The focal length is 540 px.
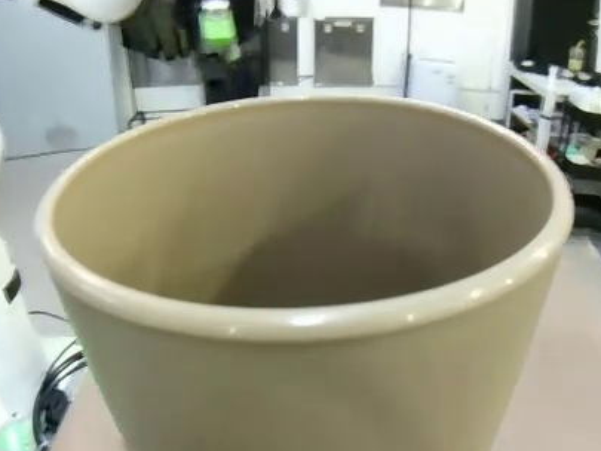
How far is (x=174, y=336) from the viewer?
0.06 metres

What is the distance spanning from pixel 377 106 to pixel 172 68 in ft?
13.18

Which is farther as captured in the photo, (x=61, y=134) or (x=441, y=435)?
(x=61, y=134)

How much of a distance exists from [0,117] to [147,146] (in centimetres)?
436.9

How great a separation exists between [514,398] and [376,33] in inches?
141.74

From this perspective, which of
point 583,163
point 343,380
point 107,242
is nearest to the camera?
point 343,380

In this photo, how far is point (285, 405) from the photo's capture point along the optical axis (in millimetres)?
60

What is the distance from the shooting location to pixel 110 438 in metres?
0.45

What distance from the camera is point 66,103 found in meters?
3.68

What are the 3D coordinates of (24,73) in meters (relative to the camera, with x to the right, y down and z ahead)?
(-2.035, -1.180, 3.558)

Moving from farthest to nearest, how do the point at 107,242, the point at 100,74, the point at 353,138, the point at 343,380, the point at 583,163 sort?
1. the point at 100,74
2. the point at 583,163
3. the point at 353,138
4. the point at 107,242
5. the point at 343,380

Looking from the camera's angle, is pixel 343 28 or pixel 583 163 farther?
pixel 343 28

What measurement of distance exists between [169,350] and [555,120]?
112.70 inches

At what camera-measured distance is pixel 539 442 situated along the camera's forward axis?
0.43m

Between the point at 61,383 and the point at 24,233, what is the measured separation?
91.78 inches

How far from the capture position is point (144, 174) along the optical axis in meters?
0.10

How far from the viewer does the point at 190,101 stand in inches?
155.74

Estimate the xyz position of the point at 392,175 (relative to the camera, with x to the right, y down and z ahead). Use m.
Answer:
(0.020, -0.011, 0.115)

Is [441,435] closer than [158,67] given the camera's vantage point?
Yes

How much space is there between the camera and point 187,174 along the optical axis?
11.1 centimetres

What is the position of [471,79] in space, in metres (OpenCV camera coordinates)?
(1.271, -1.122, 3.835)

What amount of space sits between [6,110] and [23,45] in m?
0.54

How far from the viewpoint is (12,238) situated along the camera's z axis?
2633mm
